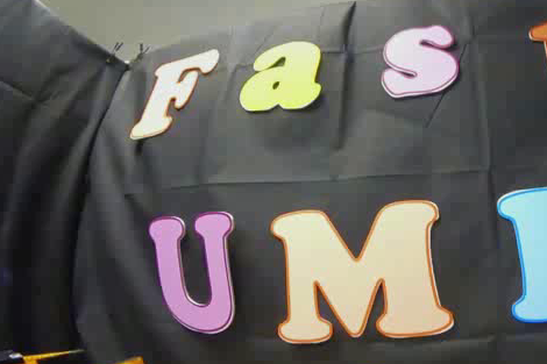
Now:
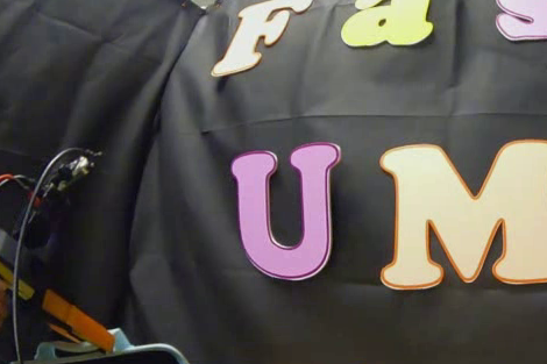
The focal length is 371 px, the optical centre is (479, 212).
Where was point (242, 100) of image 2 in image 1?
[156, 164]
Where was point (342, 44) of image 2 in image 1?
[240, 109]
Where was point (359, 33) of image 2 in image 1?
[254, 96]
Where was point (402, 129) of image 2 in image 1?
[291, 194]
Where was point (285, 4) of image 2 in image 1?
[194, 63]
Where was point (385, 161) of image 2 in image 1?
[276, 227]
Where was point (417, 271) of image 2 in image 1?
[309, 327]
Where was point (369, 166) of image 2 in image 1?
[263, 232]
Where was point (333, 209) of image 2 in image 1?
[233, 273]
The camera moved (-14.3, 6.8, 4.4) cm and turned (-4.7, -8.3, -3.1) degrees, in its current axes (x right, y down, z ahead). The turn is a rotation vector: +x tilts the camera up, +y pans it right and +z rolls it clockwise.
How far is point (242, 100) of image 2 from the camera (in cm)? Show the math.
Match in image 1: (156, 164)
Lens distortion: too large to triangulate
Estimated depth ≈ 77.8 cm
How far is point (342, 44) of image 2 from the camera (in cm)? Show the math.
Match in image 1: (240, 109)
Lens distortion: too large to triangulate
Estimated depth ≈ 79.0 cm
